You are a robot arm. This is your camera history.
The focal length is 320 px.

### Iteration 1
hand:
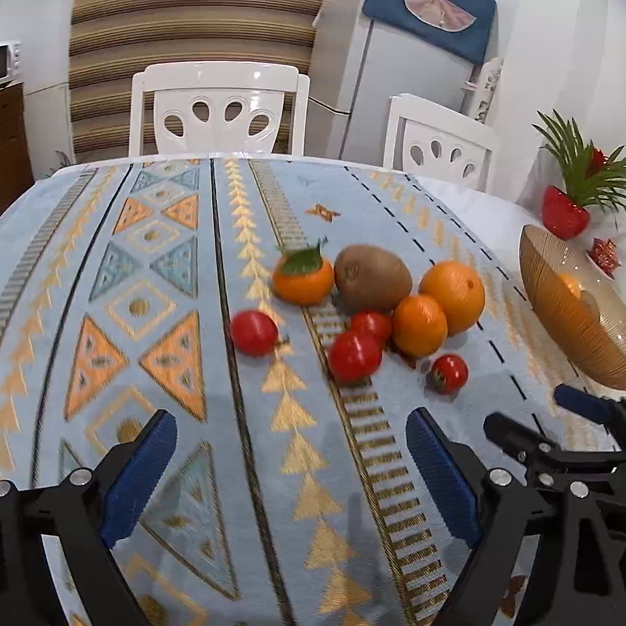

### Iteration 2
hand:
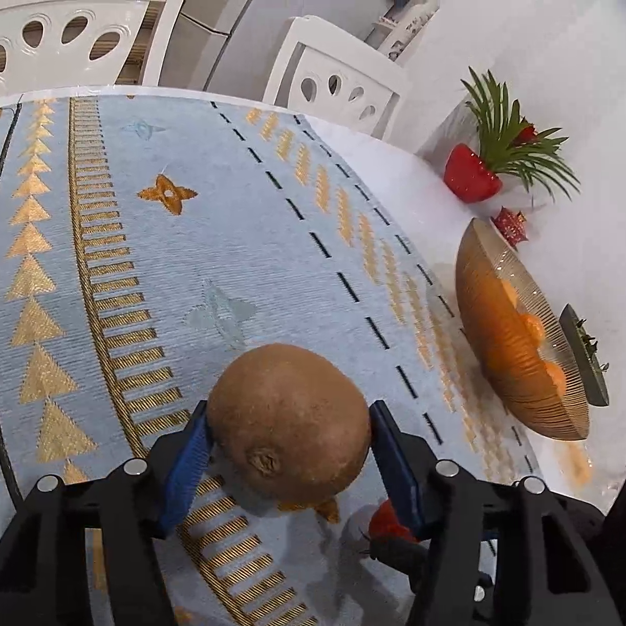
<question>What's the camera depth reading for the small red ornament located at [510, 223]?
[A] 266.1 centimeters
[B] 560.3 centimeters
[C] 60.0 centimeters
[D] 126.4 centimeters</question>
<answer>C</answer>
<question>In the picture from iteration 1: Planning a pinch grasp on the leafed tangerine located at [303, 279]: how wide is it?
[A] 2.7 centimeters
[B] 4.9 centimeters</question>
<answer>B</answer>
